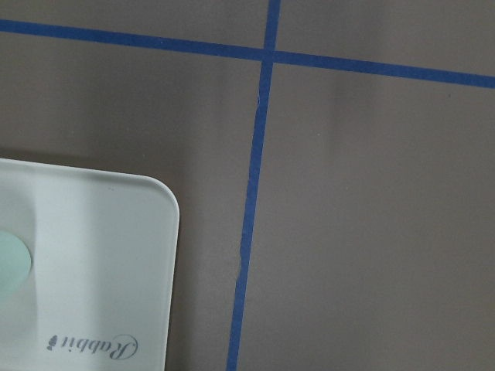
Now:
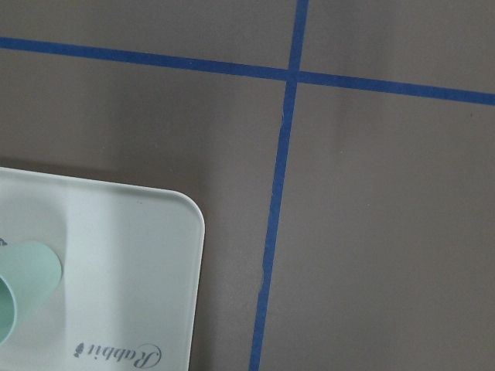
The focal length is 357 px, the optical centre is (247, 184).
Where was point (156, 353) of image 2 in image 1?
[132, 344]
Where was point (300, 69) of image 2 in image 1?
[275, 48]
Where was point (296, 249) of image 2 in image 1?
[274, 235]
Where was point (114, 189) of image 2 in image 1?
[83, 175]
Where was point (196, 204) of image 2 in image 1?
[170, 190]
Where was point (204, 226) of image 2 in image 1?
[179, 212]
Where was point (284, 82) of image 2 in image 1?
[259, 62]
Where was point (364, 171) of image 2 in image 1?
[342, 155]
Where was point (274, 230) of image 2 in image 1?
[252, 216]
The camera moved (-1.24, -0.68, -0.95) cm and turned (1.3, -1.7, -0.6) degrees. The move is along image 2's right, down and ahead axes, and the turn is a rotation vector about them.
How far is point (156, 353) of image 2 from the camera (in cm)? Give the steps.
Same point in image 1: (132, 344)
Lens distortion: small
Without the rotation = (132, 344) rotated by (-1.3, 1.7, 0.6) degrees = (141, 351)
Parallax in x = 141 - 156 = -15 px
Pixels from centre = 141 - 247 = -106 px
Depth = (focal length * move right - pixels from centre * move ahead) / parallax = (357 * (-1.24) - (-106) * (-0.95)) / (-15) = (-442.68 - 100.7) / (-15) = -543.38 / (-15) = 36.2 cm
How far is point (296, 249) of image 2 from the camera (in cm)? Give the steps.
Same point in image 1: (274, 235)
Lens distortion: small
Without the rotation = (274, 235) rotated by (-1.3, 1.7, 0.6) degrees = (284, 244)
Parallax in x = 284 - 296 = -12 px
Pixels from centre = 284 - 247 = 37 px
Depth = (focal length * move right - pixels from centre * move ahead) / parallax = (357 * (-1.24) - 37 * (-0.95)) / (-12) = (-442.68 - (-35.15)) / (-12) = -407.53 / (-12) = 34.0 cm
